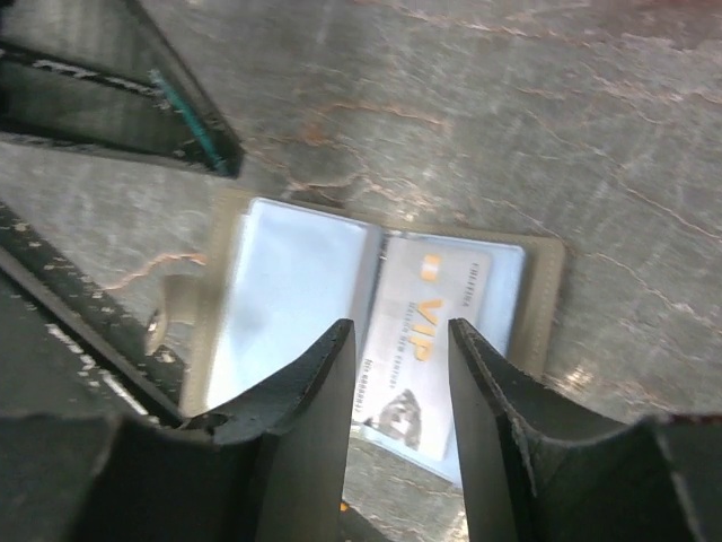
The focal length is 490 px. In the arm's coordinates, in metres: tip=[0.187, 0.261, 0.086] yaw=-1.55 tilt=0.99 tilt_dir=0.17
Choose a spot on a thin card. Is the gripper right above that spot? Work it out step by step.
Thin card: pixel (433, 277)
Where the gripper would land: (443, 323)
Error right in the image ≈ -0.004 m
Error up in the image ≈ 0.021 m
Image right, in the arm's axes = (cos(yaw), sin(yaw)) = (cos(-1.55), sin(-1.55)) = (0.021, -1.000)
Image up, in the arm's axes = (-sin(yaw), cos(yaw)) = (1.000, 0.021)
Move = error right * image right + error up * image up = -0.004 * (0.021, -1.000) + 0.021 * (1.000, 0.021) = (0.021, 0.004) m
New position = tip + move = (0.187, 0.261) + (0.021, 0.004) = (0.208, 0.265) m
Length of the move = sqrt(0.021^2 + 0.004^2) = 0.021 m
Lined up (within 0.02 m)? 0.021 >= 0.02, so no
